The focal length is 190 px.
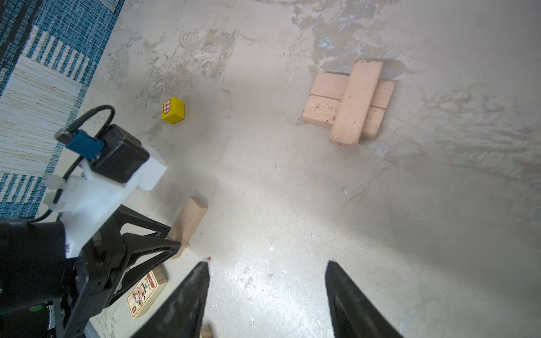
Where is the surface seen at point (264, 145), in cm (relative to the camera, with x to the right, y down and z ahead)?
(-0.3, -2.4, 23.5)

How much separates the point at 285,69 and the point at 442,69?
157mm

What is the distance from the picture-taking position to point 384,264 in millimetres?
163

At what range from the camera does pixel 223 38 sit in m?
0.305

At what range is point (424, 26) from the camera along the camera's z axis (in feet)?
0.614

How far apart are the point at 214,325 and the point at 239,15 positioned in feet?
1.309

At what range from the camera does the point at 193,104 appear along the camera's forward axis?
11.92 inches

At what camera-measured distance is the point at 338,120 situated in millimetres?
175

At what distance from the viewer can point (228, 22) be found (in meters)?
0.307

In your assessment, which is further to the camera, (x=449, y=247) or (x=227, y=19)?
(x=227, y=19)

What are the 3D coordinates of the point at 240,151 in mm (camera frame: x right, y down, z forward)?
(-35, -18, 248)

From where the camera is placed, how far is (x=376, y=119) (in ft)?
0.574

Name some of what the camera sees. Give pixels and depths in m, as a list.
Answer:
- yellow cube (173, 110): 0.289 m

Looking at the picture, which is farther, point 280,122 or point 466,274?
point 280,122

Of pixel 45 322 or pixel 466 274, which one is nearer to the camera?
pixel 466 274

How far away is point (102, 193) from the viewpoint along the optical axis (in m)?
0.149

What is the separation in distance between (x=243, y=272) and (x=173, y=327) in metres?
0.165

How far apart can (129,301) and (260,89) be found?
0.318 m
